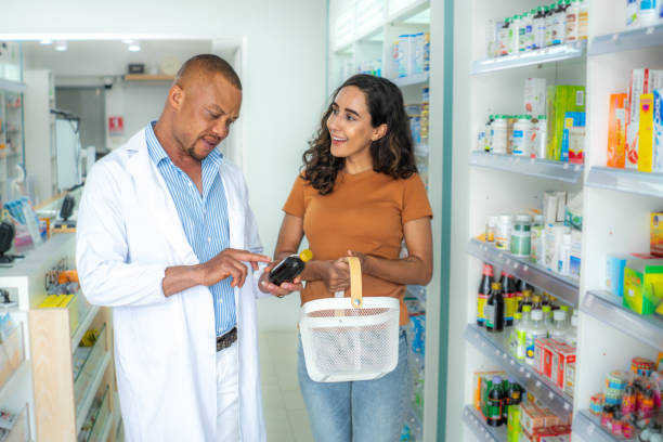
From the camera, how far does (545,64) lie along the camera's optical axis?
2850 millimetres

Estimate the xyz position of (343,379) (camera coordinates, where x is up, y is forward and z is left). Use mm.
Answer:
(-494, 2104, -39)

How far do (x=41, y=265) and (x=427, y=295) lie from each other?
5.83ft

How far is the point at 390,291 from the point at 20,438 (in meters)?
1.61

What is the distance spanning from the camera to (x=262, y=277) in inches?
88.1

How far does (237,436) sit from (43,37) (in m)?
4.81

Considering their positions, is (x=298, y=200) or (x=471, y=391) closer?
(x=298, y=200)

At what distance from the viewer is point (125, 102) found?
460 inches

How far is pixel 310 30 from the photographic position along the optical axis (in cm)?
625

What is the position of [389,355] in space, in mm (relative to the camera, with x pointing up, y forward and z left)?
(-416, 2084, -179)

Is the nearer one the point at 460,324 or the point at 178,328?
the point at 178,328

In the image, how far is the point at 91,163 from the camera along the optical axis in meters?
5.64

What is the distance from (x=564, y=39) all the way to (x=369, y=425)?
1.44 meters

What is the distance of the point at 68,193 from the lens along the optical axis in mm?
5156

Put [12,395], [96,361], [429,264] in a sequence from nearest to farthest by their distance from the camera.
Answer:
[429,264] → [12,395] → [96,361]

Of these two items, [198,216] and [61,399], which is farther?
[61,399]

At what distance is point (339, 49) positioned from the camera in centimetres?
573

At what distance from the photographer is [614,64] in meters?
1.97

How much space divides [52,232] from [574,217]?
9.72 ft

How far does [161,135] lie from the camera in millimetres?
2104

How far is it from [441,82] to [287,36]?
3.45 metres

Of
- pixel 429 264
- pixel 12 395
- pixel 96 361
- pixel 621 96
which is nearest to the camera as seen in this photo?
pixel 621 96

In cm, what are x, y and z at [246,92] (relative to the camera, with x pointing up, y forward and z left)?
(118, 621, 78)
